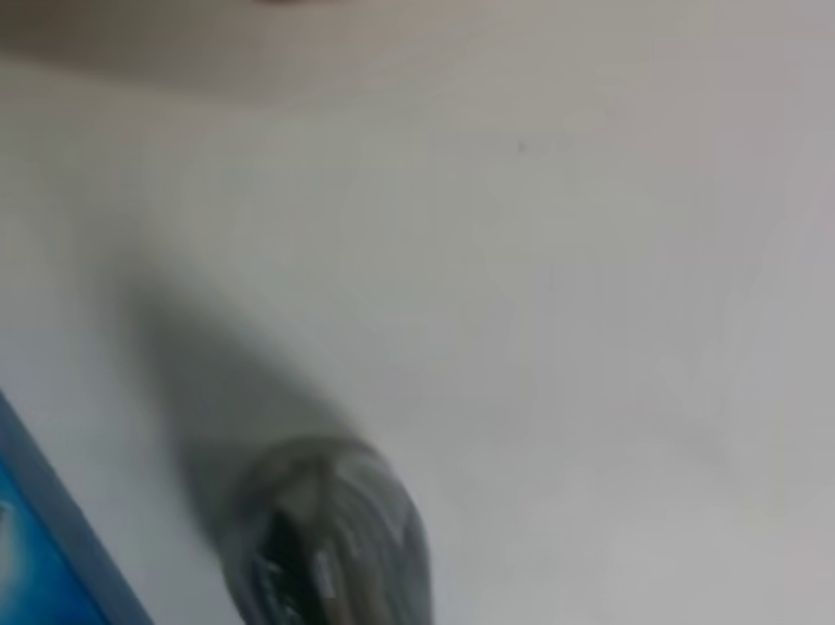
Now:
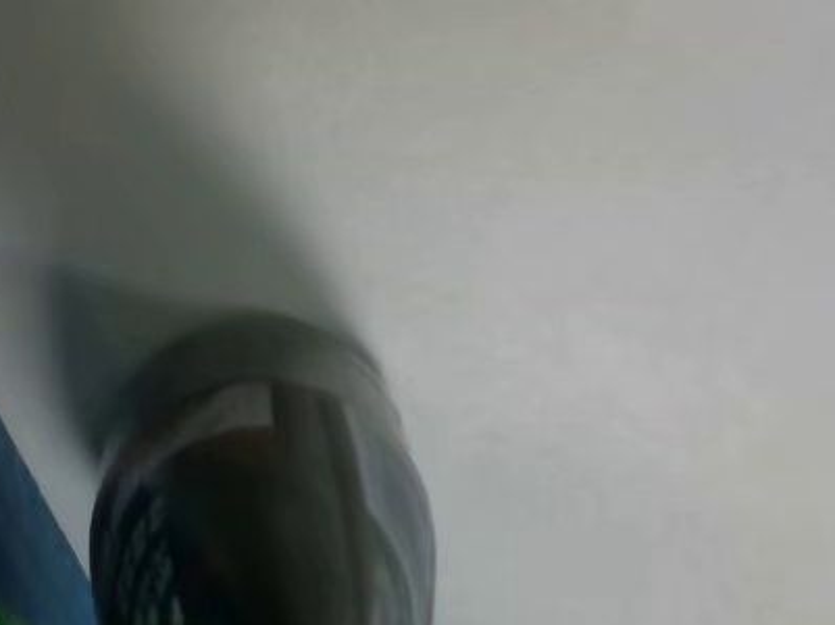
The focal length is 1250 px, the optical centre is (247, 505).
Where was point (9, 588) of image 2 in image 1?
out of view
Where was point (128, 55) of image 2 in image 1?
[162, 336]
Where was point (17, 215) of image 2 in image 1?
[109, 433]
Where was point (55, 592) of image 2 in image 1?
out of view
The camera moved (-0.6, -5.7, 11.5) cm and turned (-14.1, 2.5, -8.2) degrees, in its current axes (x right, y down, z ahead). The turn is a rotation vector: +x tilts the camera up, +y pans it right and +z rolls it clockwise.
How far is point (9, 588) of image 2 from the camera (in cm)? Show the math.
Same point in image 1: out of view, so can't triangulate
Estimated depth: about 17.3 cm
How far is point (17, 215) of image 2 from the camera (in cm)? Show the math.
Same point in image 1: (109, 433)
Lens distortion: small
With the camera's turn undone = (109, 433) rotated by (14.1, -2.5, 8.2) degrees = (81, 88)
Disparity in y = 88 - 215 = -127 px
Pixels from centre = 88 - 505 = -417 px
Depth = (focal length * move down - pixels from centre * move ahead) / disparity = (1250 * (-5.7) - (-417) * 11.5) / (-127) = (-7125 - (-4795.5)) / (-127) = -2329.5 / (-127) = 18.3 cm
